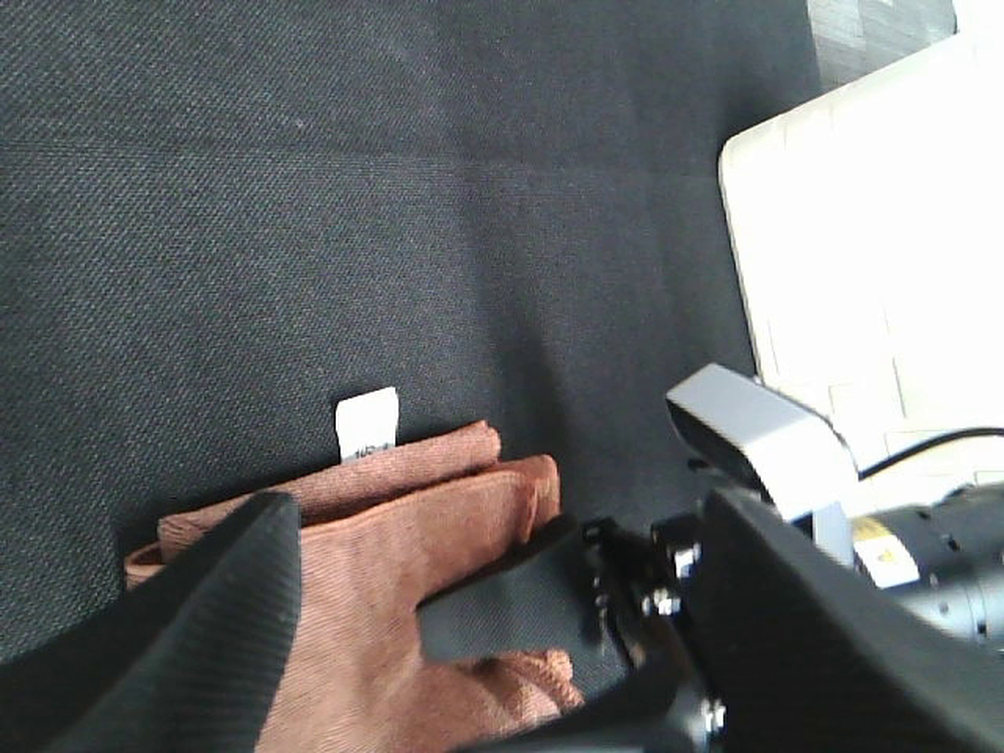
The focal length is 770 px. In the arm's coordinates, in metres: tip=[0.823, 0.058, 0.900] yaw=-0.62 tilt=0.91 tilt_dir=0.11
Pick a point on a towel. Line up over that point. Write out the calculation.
Towel: pixel (394, 549)
Spot straight below the gripper: (111, 517)
Error right in the image ≈ 0.102 m
Error up in the image ≈ -0.014 m
Image right, in the arm's axes = (cos(yaw), sin(yaw)) = (cos(-0.62), sin(-0.62)) = (0.814, -0.581)
Image up, in the arm's axes = (-sin(yaw), cos(yaw)) = (0.581, 0.814)
Move = error right * image right + error up * image up = 0.102 * (0.814, -0.581) + (-0.014) * (0.581, 0.814) = (0.075, -0.071) m
Target = tip + move = (0.823, 0.058) + (0.075, -0.071) = (0.898, -0.013) m
Length of the move = sqrt(0.075^2 + (-0.071)^2) = 0.103 m
Lined up before moving (within 0.02 m)? 0.103 >= 0.02, so no
